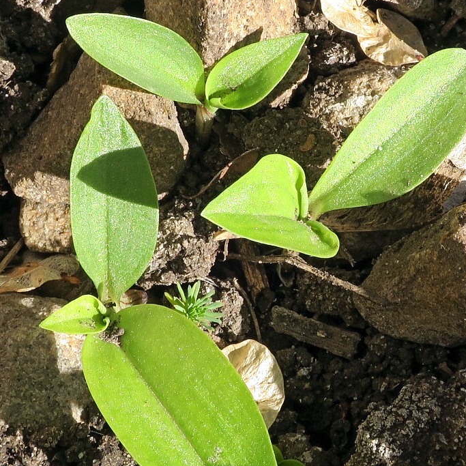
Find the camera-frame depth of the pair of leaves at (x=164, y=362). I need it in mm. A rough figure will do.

206 mm

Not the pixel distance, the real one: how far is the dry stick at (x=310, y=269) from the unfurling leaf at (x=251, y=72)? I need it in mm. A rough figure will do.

53 mm

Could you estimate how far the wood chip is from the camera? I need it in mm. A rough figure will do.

239 mm

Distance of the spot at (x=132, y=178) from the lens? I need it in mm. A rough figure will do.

215 mm

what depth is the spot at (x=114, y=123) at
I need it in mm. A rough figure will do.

212 mm

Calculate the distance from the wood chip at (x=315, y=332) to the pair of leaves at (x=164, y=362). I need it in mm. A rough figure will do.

51 mm

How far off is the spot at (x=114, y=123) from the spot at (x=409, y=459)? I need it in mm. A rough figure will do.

110 mm

